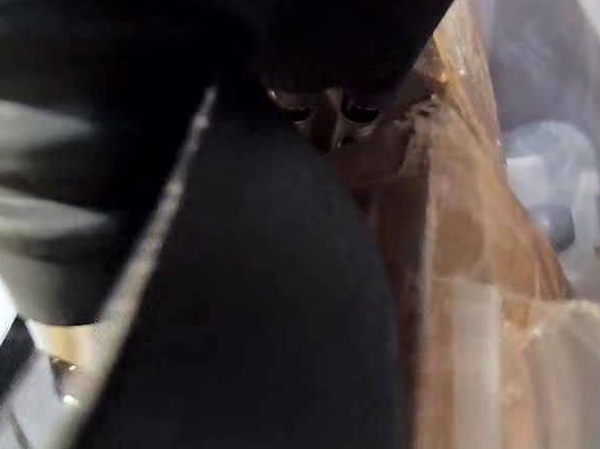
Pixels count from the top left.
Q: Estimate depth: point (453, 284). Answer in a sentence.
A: I'd say 4 inches.
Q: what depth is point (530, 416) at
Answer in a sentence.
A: It's about 4 inches away.
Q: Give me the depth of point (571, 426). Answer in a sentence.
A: Its depth is about 4 inches.
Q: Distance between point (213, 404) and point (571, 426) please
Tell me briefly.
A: Roughly 4 inches in a straight line.
